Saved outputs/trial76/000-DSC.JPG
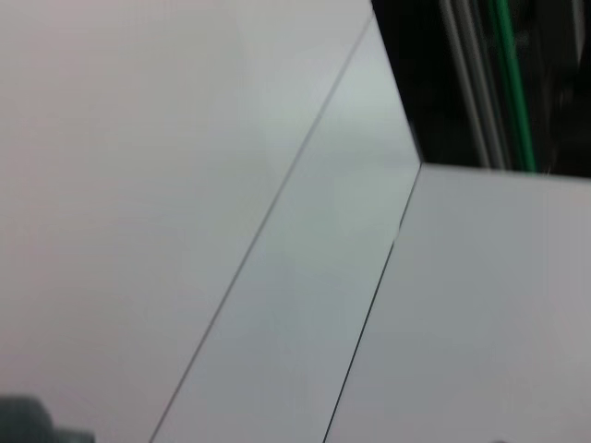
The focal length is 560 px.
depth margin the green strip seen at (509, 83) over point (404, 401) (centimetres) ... 188.3
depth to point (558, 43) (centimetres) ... 271.1
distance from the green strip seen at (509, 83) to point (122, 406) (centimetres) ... 272.3
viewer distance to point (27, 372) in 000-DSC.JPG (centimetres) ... 47.4
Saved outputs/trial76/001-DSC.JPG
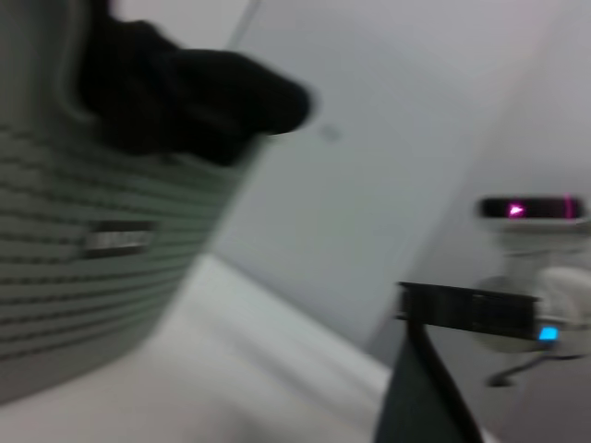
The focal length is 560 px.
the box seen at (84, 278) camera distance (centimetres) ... 28.0
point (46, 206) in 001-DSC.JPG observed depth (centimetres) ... 22.6
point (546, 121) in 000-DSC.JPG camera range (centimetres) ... 306.5
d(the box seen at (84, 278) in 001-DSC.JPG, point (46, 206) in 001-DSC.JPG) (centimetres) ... 6.4
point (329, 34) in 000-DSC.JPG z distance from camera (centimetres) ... 89.3
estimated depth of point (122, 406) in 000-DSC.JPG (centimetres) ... 56.3
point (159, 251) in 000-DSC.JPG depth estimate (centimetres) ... 59.5
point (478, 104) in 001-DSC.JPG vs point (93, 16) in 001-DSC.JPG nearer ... point (93, 16) in 001-DSC.JPG
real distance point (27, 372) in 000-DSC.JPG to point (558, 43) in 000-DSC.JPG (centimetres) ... 286.8
